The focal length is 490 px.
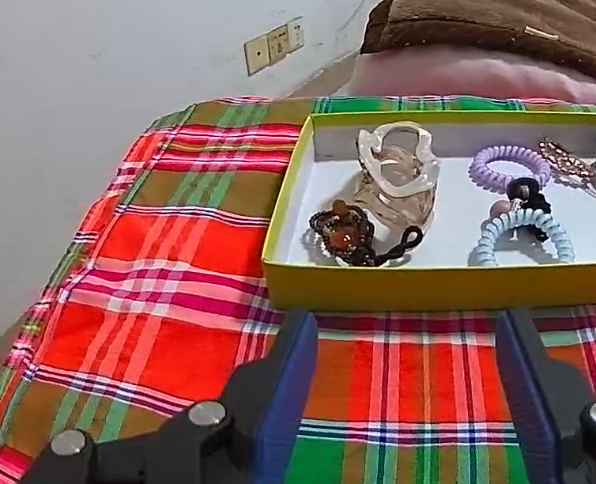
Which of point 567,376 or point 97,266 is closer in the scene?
point 567,376

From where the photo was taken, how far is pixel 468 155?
333mm

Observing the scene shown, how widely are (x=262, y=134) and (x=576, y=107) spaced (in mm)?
271

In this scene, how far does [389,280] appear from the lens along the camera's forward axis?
0.729ft

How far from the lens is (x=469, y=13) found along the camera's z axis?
514 millimetres

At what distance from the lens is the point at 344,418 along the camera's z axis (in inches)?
7.91

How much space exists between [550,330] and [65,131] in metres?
0.91

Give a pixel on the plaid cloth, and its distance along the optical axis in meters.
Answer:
(411,441), 0.187 meters

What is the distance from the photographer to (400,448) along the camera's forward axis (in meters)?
0.19

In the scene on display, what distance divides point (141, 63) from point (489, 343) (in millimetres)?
958

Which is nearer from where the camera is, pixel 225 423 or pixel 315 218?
pixel 225 423

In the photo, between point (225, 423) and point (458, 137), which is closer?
point (225, 423)

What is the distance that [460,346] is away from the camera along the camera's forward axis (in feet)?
0.71

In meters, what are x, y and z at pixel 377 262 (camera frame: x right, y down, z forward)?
(0.041, 0.011, 0.253)

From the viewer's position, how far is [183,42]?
3.372ft

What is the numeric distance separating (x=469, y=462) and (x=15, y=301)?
3.113ft

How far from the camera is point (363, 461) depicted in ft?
0.60

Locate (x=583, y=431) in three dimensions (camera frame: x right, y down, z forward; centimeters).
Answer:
(4.5, 3.3, 6.6)

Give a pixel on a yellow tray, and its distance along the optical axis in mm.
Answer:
(506, 285), 214 mm
